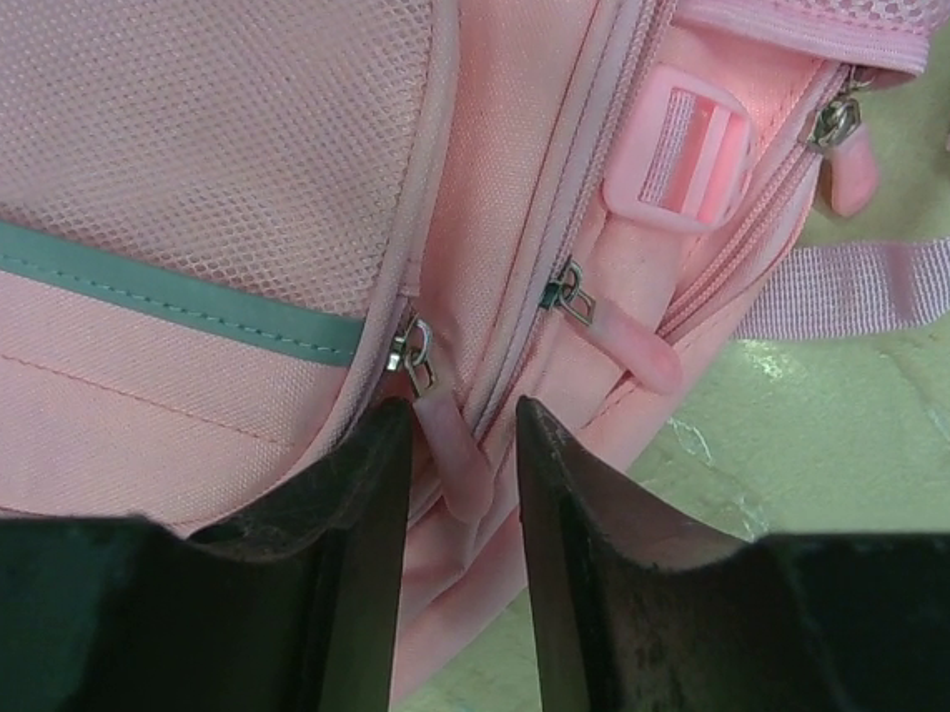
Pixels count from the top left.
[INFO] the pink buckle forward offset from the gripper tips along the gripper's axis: 40 mm
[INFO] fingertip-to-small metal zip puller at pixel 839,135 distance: 113 mm
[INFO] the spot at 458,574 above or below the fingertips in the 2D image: below
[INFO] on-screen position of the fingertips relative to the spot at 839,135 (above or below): below
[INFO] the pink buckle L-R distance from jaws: right: 48 mm
